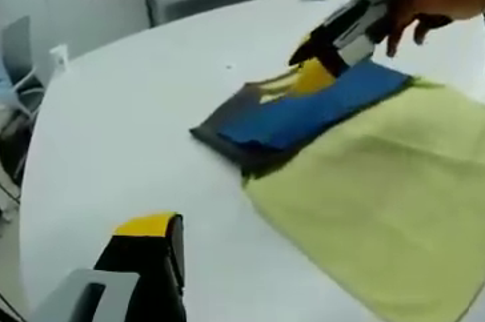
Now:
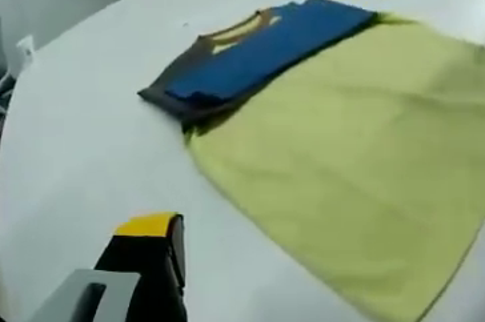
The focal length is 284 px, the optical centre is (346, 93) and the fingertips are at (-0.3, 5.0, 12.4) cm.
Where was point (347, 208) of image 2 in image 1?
[386, 247]
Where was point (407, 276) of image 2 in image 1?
[433, 302]
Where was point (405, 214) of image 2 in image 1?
[433, 253]
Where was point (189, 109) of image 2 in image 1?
[245, 154]
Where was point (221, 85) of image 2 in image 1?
[275, 136]
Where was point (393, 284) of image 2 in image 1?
[422, 308]
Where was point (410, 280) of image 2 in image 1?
[436, 305]
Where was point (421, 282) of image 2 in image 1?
[445, 307]
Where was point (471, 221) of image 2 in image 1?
out of view
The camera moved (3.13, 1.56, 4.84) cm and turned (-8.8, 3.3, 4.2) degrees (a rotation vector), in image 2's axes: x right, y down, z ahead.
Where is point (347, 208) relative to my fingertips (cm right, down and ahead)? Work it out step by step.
Match in image 1: (386, 247)
Lens distortion: too large to triangulate
Depth ~ 19.4 cm
Right of the camera ~ 0.0 cm
Down from the camera ~ 8.3 cm
Offset = (right, down, depth) - fingertips = (0.0, 8.3, 19.4) - (-0.3, 5.0, 12.4) = (0.3, 3.3, 7.0) cm
Between the fingers? no
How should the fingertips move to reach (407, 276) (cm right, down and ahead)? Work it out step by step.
Match in image 1: (433, 302)
Lens distortion: too large to triangulate
Depth ~ 15.2 cm
Right of the camera ~ 3.9 cm
Down from the camera ~ 11.7 cm
Offset = (right, down, depth) - fingertips = (3.9, 11.7, 15.2) - (-0.3, 5.0, 12.4) = (4.2, 6.7, 2.8) cm
Between the fingers? no
